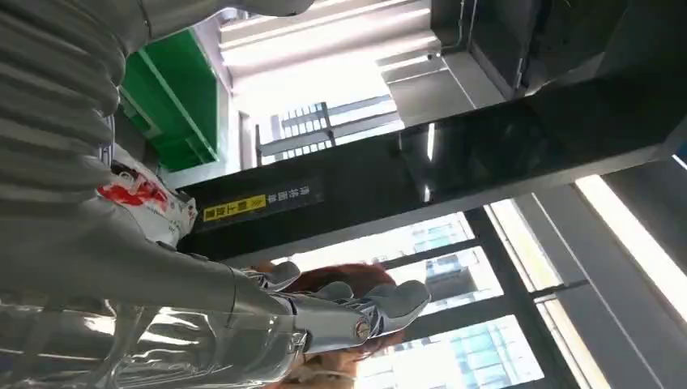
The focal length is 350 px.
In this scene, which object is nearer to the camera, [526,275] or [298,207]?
[298,207]

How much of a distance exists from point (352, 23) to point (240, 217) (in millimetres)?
3176

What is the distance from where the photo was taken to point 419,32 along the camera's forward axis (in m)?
3.298

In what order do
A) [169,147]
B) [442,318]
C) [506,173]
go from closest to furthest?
[506,173], [169,147], [442,318]

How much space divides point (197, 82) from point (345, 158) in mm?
547

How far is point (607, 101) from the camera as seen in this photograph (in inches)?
18.49

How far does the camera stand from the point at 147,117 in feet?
2.029

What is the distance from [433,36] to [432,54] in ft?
0.543

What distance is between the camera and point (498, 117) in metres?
0.494

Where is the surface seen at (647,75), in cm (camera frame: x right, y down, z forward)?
(36.8, -14.7, 42.1)

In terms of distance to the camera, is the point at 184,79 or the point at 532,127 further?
the point at 184,79

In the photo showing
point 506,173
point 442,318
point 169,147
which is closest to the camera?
point 506,173

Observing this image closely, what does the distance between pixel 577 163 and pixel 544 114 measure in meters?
0.086

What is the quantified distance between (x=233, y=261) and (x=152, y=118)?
342 mm

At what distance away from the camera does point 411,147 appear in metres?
0.501

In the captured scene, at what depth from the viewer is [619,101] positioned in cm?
46.1

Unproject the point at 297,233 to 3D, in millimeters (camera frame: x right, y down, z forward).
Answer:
(-61, 48, 461)

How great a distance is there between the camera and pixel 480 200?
0.459m

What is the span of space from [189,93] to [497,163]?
714 millimetres

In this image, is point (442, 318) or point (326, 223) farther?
point (442, 318)

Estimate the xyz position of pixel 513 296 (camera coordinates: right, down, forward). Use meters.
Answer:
(1.182, 0.692, 2.434)

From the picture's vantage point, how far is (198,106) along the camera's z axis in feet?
2.644

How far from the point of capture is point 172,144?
655 millimetres
